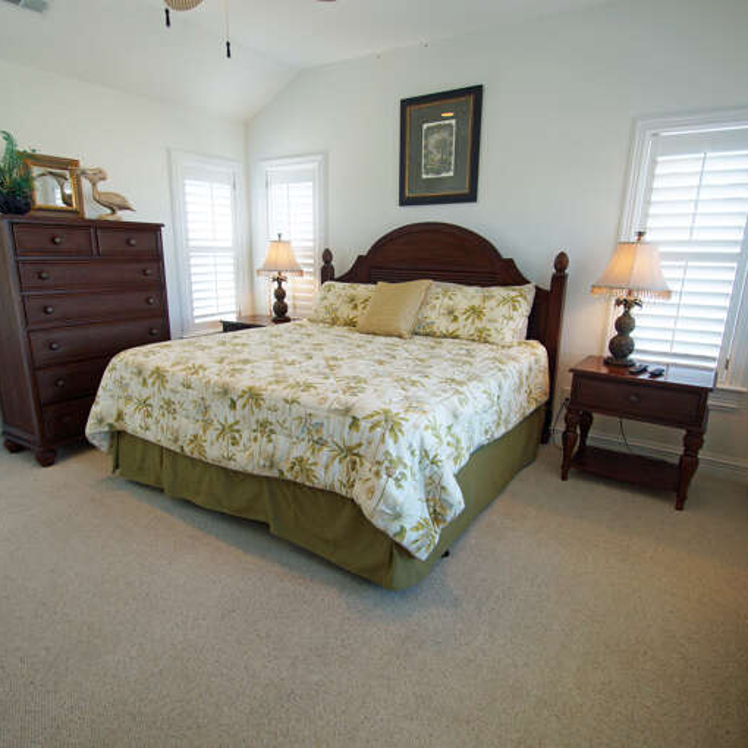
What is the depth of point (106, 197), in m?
3.134
